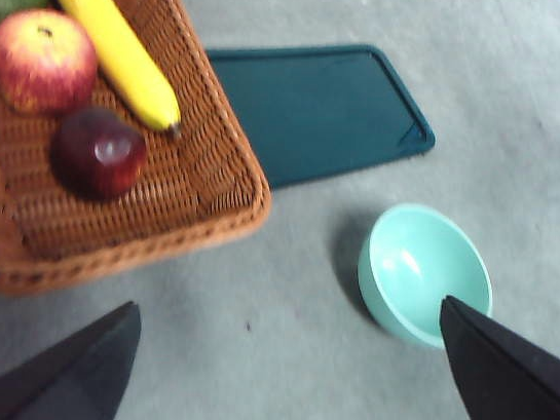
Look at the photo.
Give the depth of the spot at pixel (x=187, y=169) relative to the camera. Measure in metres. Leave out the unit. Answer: 0.391
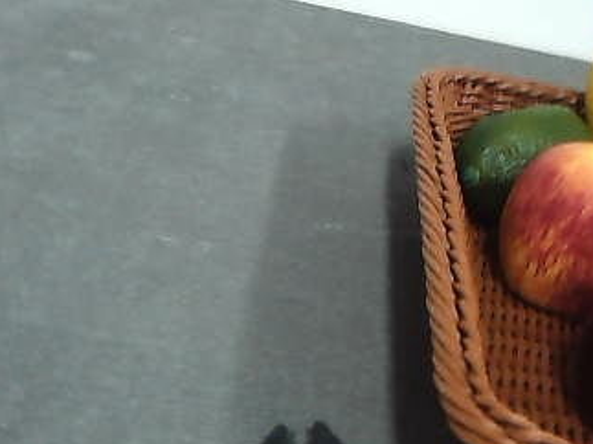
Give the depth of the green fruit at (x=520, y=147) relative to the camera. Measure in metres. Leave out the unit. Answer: 0.386
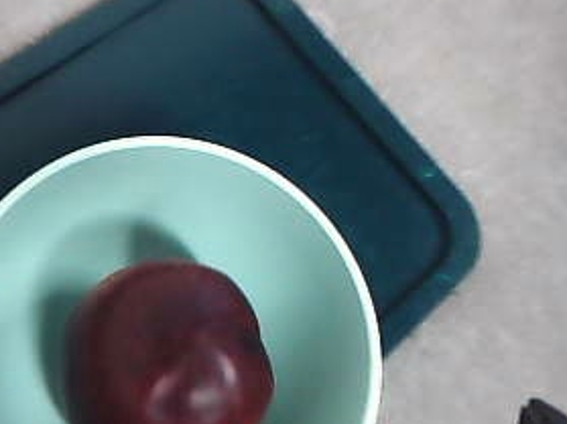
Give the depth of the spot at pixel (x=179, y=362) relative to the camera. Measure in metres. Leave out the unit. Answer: 0.243
